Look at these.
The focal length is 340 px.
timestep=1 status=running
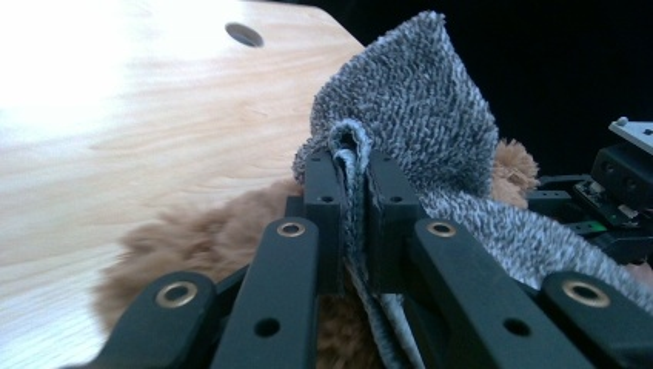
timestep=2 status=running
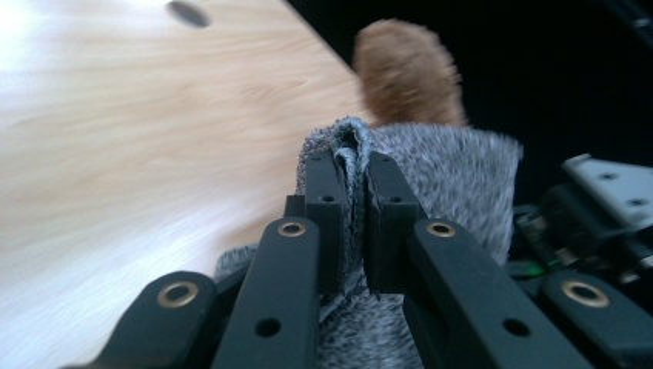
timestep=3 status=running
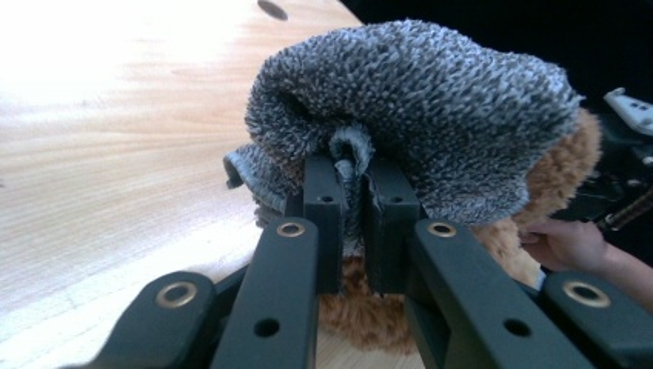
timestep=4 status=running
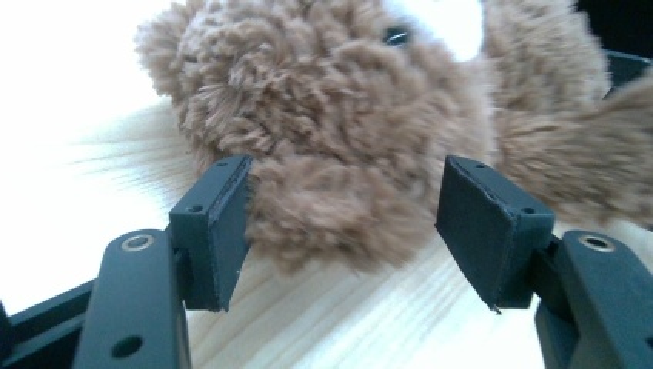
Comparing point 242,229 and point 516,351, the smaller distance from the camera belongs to point 242,229.
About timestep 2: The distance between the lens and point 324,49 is five hundred seventy-seven millimetres.
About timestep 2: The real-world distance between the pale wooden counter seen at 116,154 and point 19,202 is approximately sixty-five millimetres.
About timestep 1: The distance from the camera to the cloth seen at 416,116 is one hundred twenty-three millimetres.
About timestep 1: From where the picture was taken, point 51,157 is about two hundred six millimetres away.
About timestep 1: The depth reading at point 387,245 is eighty-four millimetres.
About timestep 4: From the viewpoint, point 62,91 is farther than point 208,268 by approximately eighty-nine millimetres.
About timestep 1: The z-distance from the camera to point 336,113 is one hundred thirty-one millimetres.
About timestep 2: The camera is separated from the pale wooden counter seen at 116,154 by two hundred forty-one millimetres.
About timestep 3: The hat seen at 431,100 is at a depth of ninety-one millimetres.
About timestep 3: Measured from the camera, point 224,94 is three hundred sixteen millimetres away.
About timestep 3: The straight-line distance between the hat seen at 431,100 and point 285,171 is fifty-seven millimetres.
